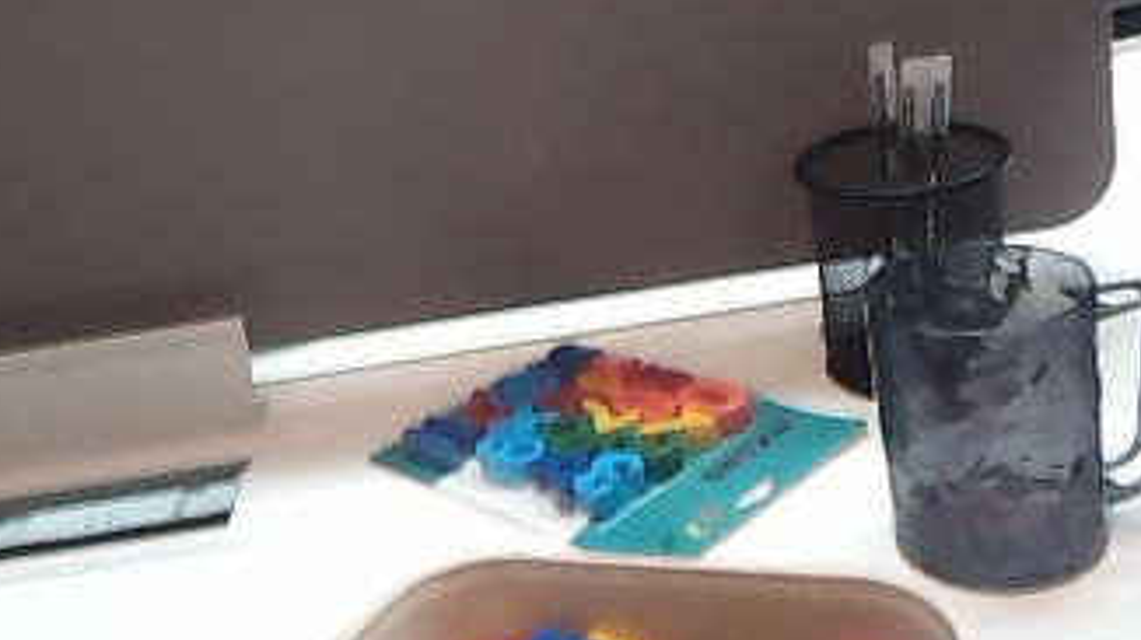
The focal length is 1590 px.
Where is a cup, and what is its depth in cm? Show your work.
Position in the image: (985, 326)
Edge pixels: (1022, 246), (1022, 585)
Span in pixels = 585 - 246 = 339 px
Actual span ≈ 11.5 cm
Depth = focal length × actual span / span in pixels = 1590 × 11.5 / 339 = 53.9 cm
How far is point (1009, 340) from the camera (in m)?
0.509
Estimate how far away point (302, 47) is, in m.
0.732
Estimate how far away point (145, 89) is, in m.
0.735
